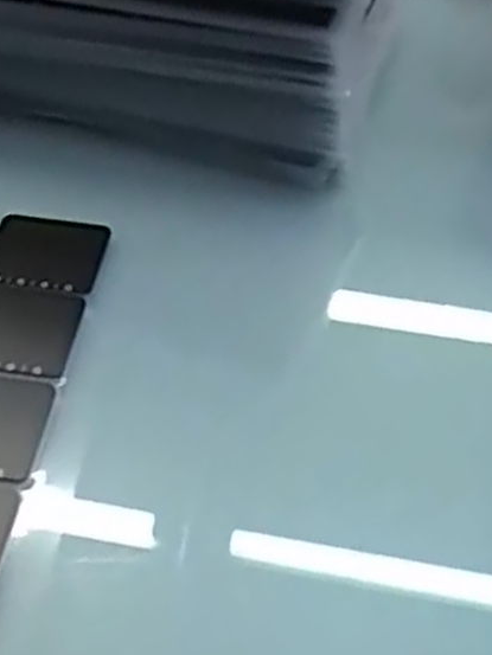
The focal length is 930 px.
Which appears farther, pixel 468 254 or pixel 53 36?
pixel 468 254

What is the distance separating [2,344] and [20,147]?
0.160 metres

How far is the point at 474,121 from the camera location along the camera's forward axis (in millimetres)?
772

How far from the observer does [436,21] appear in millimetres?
683

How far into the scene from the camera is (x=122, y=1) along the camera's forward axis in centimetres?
45.7

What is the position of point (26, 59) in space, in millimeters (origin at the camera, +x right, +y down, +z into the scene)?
(-117, -143, 484)

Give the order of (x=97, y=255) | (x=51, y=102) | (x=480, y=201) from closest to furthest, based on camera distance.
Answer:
(x=97, y=255) → (x=51, y=102) → (x=480, y=201)

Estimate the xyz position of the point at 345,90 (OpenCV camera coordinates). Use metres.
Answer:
(0.051, -0.120, 0.469)

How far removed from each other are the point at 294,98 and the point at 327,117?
19 millimetres

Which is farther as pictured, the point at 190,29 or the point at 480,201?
the point at 480,201

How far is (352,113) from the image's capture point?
19.05 inches

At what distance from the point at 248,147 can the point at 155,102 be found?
5.4 cm

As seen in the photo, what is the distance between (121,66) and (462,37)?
34.7 cm

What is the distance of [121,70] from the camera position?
0.465 meters

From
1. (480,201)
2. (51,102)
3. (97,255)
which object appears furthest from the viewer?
(480,201)

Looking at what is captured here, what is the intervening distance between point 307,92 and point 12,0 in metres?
0.157

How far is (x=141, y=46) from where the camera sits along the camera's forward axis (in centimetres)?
46.0

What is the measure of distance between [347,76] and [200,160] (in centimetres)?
9.0

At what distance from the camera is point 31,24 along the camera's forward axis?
46.5 centimetres

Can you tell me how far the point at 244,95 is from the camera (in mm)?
471

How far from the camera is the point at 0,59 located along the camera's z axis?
1.598ft

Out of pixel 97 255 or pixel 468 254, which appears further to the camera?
pixel 468 254

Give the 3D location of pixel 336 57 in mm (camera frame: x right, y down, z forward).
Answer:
(45, -134, 455)
